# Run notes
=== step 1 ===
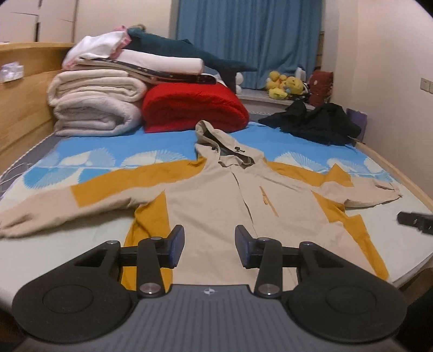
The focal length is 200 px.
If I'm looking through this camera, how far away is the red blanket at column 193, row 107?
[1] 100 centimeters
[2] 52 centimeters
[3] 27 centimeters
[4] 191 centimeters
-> 1
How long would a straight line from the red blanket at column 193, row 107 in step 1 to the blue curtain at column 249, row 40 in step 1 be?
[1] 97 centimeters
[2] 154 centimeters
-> 2
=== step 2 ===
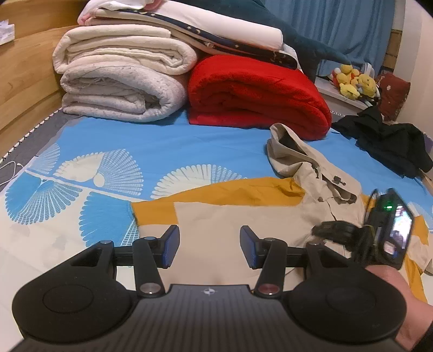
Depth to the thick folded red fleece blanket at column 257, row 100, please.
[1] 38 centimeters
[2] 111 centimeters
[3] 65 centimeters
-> 3
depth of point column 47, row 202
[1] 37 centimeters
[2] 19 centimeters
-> 1
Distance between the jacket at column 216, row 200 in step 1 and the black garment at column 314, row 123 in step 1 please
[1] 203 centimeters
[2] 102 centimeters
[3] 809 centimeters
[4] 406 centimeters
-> 2
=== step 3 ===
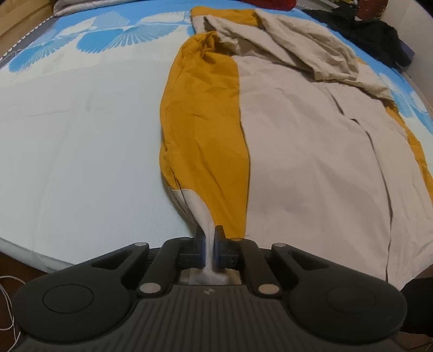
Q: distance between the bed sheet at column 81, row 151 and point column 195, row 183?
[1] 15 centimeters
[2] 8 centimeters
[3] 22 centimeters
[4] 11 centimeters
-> 1
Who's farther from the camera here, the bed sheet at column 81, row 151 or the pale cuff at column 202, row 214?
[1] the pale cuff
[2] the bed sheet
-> 2
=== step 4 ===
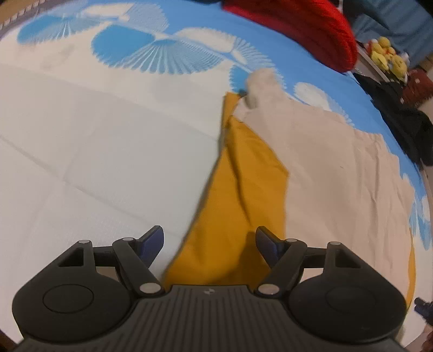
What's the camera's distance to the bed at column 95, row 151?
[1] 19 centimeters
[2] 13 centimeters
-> 1
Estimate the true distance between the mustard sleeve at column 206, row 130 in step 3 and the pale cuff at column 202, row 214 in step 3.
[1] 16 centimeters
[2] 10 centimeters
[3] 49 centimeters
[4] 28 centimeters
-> 2
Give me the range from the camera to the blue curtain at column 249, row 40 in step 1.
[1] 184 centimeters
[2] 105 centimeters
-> 1
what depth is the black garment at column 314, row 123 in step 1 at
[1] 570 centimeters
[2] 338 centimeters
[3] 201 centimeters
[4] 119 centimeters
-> 4
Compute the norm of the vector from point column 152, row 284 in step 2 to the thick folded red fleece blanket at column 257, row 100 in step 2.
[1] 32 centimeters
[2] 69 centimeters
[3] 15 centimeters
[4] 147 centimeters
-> 2
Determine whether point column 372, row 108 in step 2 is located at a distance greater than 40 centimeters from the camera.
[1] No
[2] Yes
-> 2
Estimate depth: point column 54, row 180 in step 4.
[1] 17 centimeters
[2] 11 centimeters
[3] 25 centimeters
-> 1
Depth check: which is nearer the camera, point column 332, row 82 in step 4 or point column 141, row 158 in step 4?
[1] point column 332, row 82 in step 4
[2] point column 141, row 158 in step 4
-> 2
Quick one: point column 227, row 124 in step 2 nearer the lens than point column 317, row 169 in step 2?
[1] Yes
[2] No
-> 2
